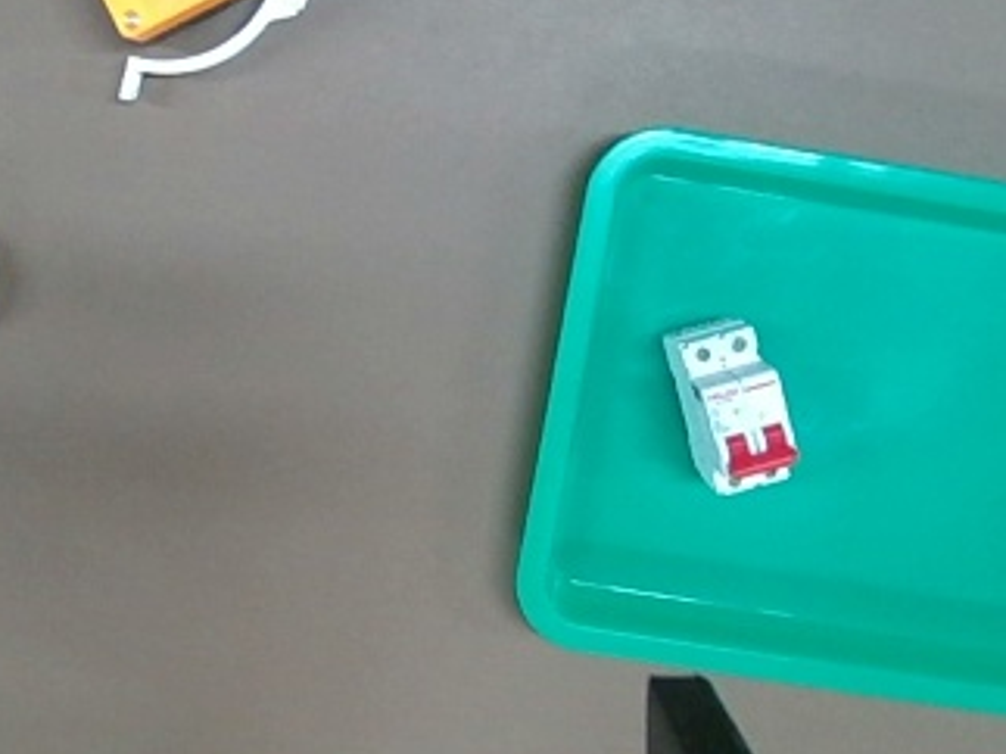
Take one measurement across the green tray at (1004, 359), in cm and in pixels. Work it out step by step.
Physical span ≈ 26.0 cm
Edge pixels: (845, 688), (930, 171)
Apparent span = √((930 - 845)² + (688 - 171)²) = 524 px
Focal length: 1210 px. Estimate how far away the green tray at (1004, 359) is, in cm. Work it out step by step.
Depth = focal length × physical span / apparent span = 1210 × 26.0 / 524 = 60.0 cm
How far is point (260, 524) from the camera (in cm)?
62.2
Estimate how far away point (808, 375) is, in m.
0.608
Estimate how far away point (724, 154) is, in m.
0.571
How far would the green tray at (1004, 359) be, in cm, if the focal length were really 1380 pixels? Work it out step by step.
Depth = focal length × physical span / apparent span = 1380 × 26.0 / 524 = 68.5 cm
